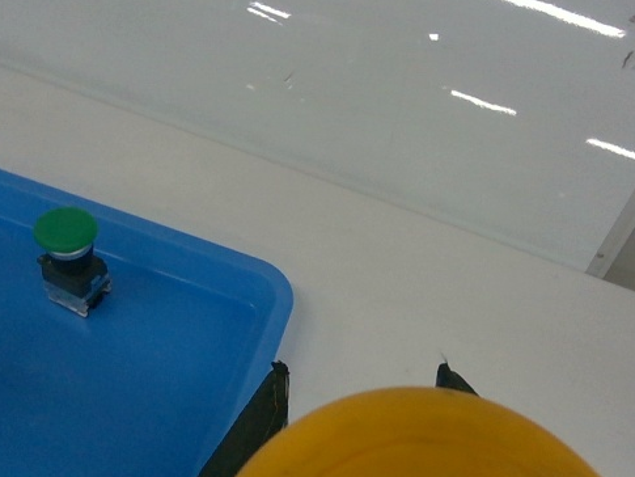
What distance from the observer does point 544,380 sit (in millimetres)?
425

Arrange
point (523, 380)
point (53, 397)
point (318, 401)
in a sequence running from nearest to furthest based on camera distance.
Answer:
point (53, 397) → point (318, 401) → point (523, 380)

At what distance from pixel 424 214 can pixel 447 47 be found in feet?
0.531

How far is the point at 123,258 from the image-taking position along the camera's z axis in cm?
40.5

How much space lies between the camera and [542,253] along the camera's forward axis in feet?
1.811

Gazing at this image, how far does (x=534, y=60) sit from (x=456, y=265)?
0.198 meters

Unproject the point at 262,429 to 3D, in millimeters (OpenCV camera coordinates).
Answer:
(-9, 31, 83)

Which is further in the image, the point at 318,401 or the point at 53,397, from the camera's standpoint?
the point at 318,401

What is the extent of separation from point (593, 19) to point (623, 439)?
35.4 centimetres

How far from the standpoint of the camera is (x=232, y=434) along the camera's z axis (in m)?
0.081

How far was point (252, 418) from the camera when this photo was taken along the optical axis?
0.276 feet

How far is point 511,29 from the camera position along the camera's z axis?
48.1cm

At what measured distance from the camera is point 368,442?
6.7 cm

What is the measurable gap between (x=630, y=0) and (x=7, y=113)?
22.36 inches

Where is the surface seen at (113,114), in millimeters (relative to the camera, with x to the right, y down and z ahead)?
(-206, -124, 533)

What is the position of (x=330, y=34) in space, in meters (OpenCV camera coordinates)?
(0.012, -0.190, 0.504)

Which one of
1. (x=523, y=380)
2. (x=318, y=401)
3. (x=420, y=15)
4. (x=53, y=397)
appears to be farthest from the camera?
(x=420, y=15)

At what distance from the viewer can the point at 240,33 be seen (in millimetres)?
517

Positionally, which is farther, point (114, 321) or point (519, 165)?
point (519, 165)

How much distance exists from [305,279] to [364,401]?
365 millimetres

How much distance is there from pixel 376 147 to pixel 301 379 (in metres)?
0.264

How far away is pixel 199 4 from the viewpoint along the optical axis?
512mm

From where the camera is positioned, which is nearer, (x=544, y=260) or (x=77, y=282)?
(x=77, y=282)
